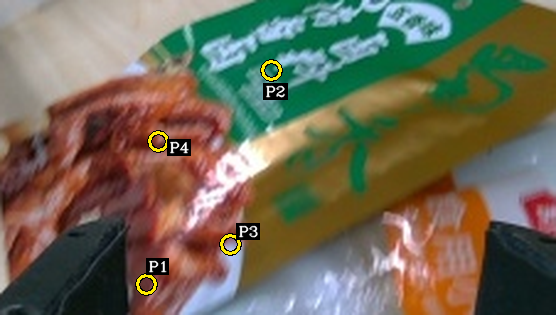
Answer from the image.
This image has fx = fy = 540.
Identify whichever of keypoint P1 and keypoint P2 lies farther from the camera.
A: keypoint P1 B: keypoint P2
B
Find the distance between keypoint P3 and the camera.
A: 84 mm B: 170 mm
B
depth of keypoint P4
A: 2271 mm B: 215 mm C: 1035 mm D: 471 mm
B
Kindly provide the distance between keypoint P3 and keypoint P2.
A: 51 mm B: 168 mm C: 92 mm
C
